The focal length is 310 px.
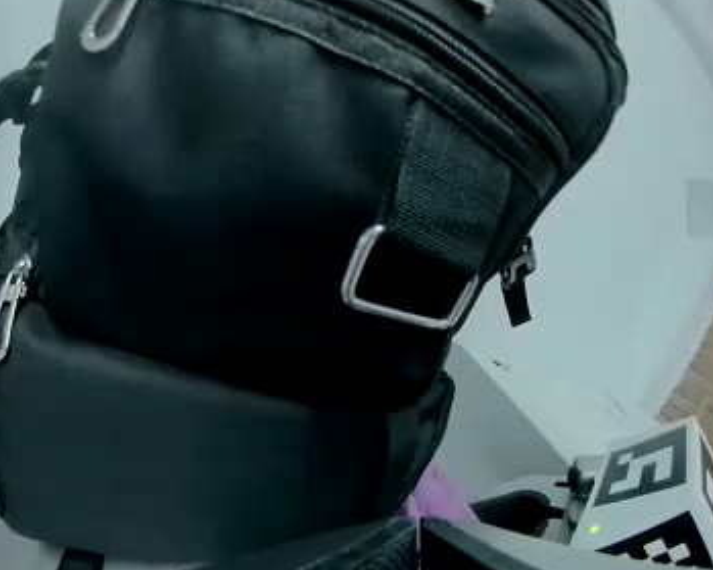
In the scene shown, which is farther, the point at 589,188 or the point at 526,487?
the point at 589,188

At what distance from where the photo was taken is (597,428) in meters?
0.544

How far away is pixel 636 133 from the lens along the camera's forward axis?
0.713m

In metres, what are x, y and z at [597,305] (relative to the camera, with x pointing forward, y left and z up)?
(0.811, -0.759, -0.026)

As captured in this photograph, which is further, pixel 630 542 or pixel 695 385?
pixel 695 385

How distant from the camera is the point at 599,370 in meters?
0.851

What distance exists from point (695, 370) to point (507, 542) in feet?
4.840

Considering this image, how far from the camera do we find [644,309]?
32.16 inches

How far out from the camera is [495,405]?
1.701 feet

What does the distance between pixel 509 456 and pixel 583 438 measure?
0.275m

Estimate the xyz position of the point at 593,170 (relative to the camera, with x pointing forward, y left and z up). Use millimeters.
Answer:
(732, -642, 366)

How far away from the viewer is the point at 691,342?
2.687ft

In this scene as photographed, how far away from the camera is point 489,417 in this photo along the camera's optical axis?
46.9cm

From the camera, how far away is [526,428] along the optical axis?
0.464 meters

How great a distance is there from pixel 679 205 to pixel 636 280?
1.133ft

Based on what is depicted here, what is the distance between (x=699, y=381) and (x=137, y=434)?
1.573 m

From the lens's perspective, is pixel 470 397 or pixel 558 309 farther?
pixel 558 309

